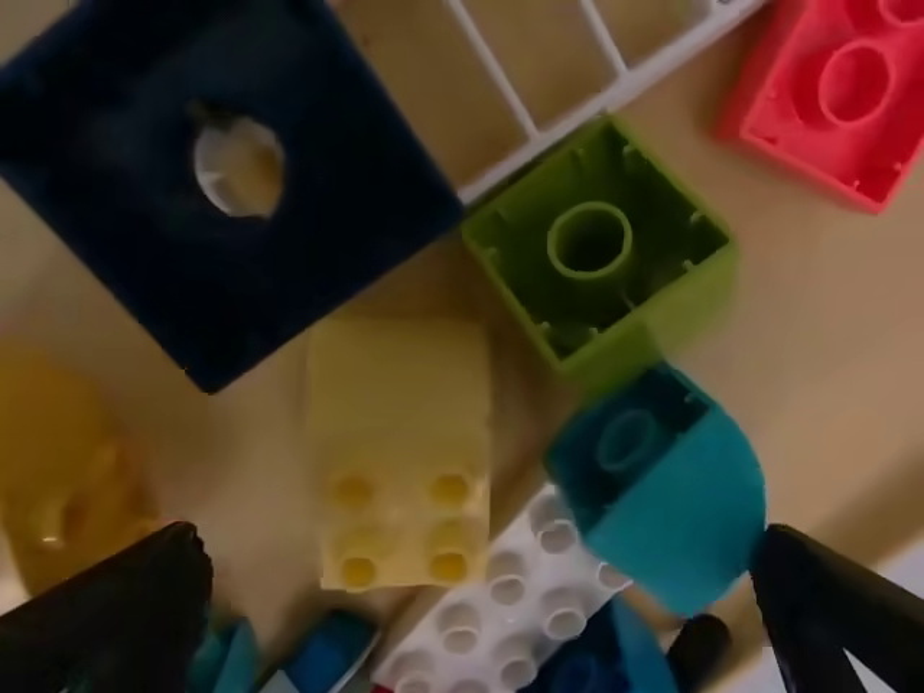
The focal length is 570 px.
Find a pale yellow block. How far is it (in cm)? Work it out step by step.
Location: (400, 449)
Endpoints: (397, 321), (397, 585)
Apparent span = 585 - 321 = 264 px
Physical span ≈ 4.9 cm
Distance from the camera = focal length * physical span / apparent span = 570 * 4.9 / 264 = 10.6 cm
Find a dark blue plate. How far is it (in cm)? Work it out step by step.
Location: (290, 303)
Endpoints: (71, 250), (355, 52)
Apparent span = sqrt((355 - 71)^2 + (250 - 52)^2) = 346 px
Physical span ≈ 3.2 cm
Distance from the camera = focal length * physical span / apparent span = 570 * 3.2 / 346 = 5.3 cm
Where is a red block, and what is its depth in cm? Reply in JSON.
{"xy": [838, 94], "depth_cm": 9.3}
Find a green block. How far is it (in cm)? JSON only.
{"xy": [599, 246], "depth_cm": 9.4}
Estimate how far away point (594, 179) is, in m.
0.093
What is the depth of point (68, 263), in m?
0.102
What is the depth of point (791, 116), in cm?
9.4
